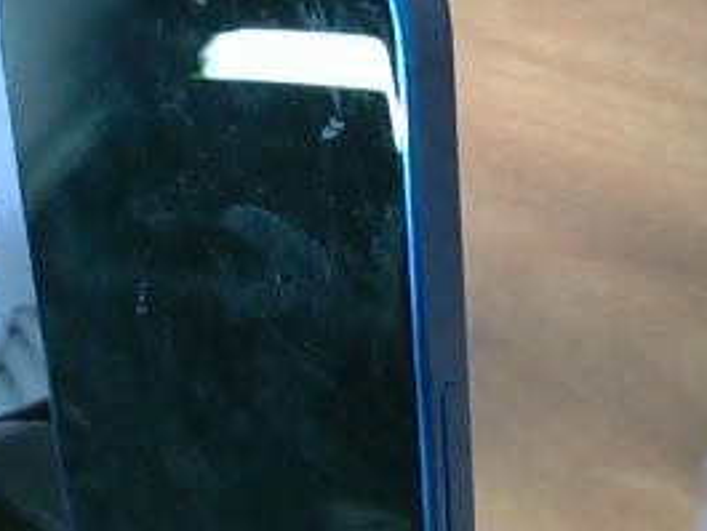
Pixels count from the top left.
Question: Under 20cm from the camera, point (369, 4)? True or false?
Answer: true

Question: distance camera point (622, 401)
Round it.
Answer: I'd estimate 30cm.

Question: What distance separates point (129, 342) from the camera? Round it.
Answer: I'd estimate 13cm.

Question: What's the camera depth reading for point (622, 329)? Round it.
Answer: It's roughly 31cm from the lens.

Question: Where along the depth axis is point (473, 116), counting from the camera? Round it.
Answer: Roughly 39cm from the viewpoint.

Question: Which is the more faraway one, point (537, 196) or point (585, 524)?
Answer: Point (537, 196) is further away.

